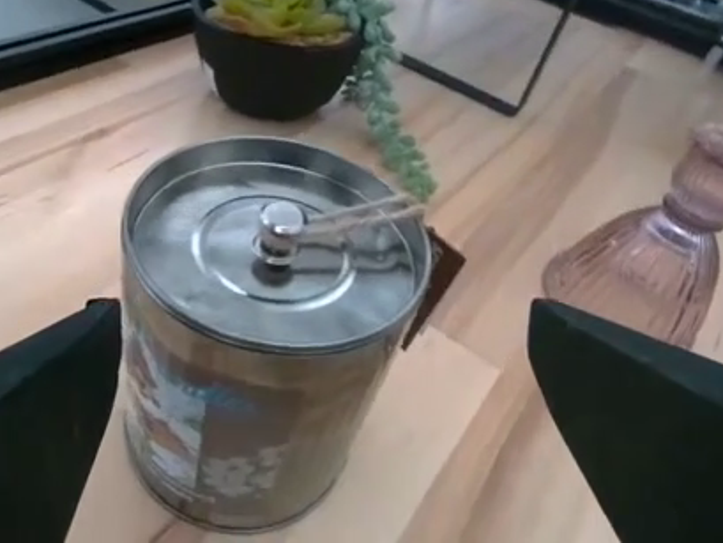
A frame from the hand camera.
To point right at the plant at pixel (285, 13), I need to shift 0.8 centimetres left and 6.0 centimetres up.
To be level with the pink holder at pixel (639, 243), the gripper must still advance 13.1 centimetres.
Along the gripper's pointing direction, the plant at pixel (285, 13) lies ahead of the fingertips by 21.7 centimetres.
In the wrist camera view, aligning the jaws with the tin at pixel (274, 331) takes a move of 1.1 centimetres left and 0.8 centimetres down.
With respect to the fingers, the pink holder at pixel (639, 243) is located on the right.
Measured from the camera, the tin at pixel (274, 331) is 12.4 centimetres away.
